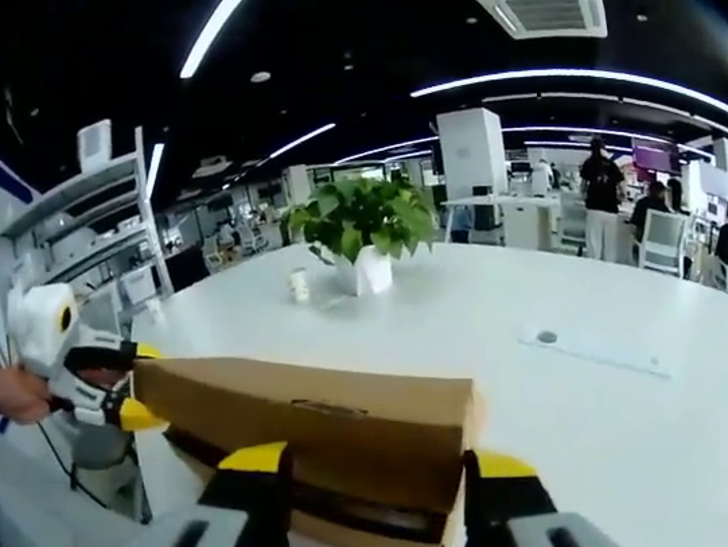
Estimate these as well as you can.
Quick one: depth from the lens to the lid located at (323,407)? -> It's roughly 10.5 cm from the lens.
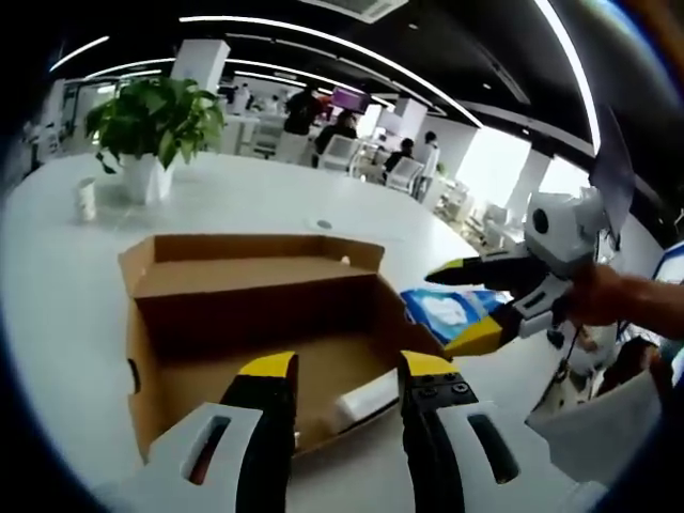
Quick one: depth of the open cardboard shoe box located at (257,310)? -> It's roughly 21.6 cm from the lens.
